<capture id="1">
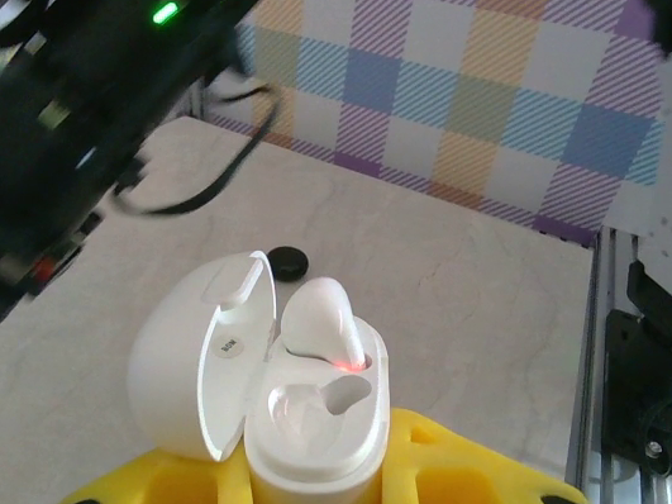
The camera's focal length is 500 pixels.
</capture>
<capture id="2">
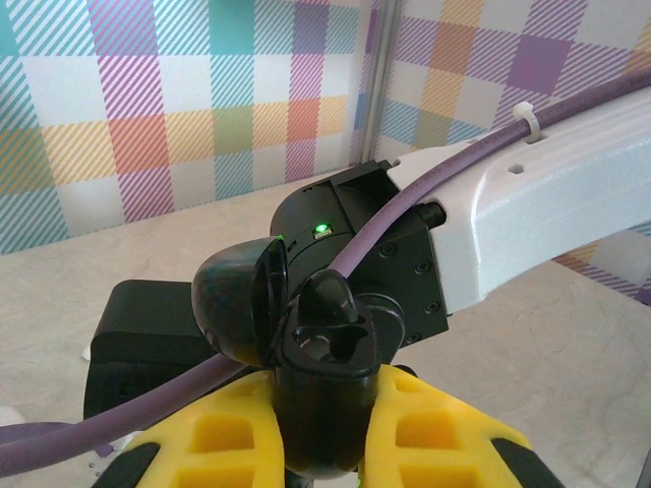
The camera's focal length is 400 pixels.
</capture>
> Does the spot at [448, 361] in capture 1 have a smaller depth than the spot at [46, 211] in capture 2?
yes
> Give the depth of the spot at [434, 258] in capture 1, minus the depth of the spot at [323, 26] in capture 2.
-16 cm
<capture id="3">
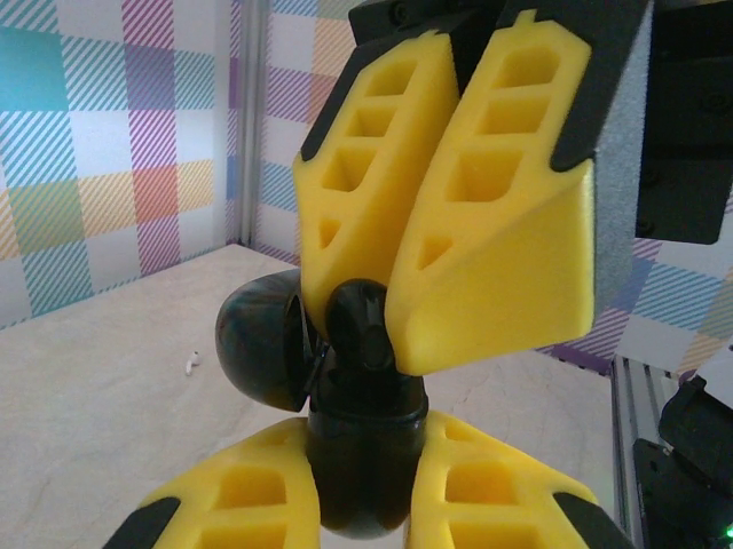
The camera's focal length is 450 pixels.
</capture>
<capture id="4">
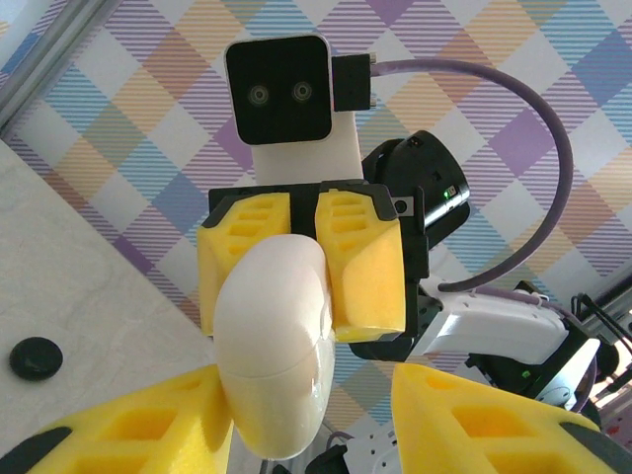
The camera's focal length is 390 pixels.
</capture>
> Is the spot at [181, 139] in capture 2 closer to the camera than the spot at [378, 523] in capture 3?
no
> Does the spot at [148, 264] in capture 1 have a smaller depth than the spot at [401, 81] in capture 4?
yes
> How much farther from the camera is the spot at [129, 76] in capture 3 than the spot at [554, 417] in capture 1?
19 cm
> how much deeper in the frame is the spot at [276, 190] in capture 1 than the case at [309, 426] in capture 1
65 cm
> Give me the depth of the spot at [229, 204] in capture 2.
76 cm
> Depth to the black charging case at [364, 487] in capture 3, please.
7 cm
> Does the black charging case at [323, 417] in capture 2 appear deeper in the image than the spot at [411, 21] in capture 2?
no
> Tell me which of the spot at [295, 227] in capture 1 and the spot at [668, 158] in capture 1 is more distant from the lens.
the spot at [295, 227] in capture 1
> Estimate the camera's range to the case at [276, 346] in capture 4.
7 cm
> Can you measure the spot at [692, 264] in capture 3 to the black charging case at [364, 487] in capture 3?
74 cm
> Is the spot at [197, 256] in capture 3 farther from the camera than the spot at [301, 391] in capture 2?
yes
